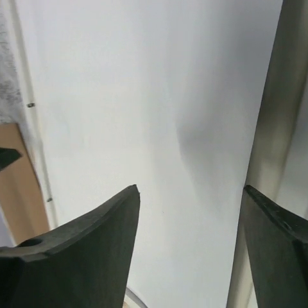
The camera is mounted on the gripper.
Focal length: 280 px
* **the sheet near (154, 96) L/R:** Left
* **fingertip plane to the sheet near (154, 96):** 10.6 cm
